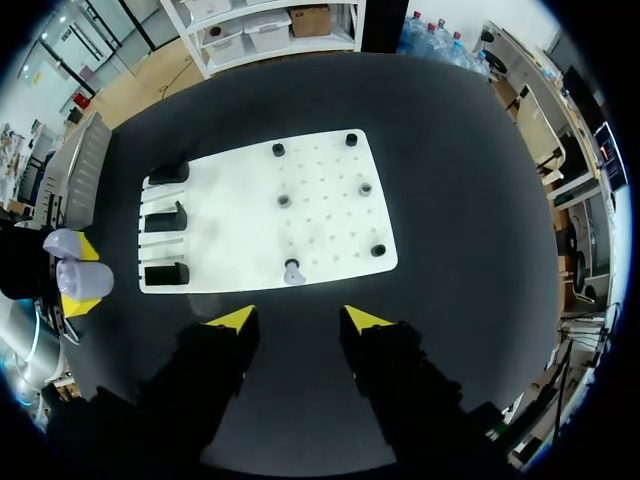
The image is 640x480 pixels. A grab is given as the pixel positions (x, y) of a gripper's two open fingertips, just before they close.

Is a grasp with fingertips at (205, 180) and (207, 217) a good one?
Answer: No

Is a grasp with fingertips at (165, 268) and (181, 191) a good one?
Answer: No

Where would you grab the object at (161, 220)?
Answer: [[172, 242], [173, 205]]

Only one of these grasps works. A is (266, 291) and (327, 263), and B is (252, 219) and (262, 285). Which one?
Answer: A

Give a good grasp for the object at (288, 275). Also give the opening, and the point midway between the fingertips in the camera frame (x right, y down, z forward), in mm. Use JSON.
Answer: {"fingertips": [[274, 276], [316, 266]], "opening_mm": 38, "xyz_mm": [-10, 34, 186]}

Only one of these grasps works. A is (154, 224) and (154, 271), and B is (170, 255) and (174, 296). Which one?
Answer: B

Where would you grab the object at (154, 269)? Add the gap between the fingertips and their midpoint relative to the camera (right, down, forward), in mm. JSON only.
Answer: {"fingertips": [[170, 256], [174, 295]], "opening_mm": 43, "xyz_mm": [-145, 46, 192]}

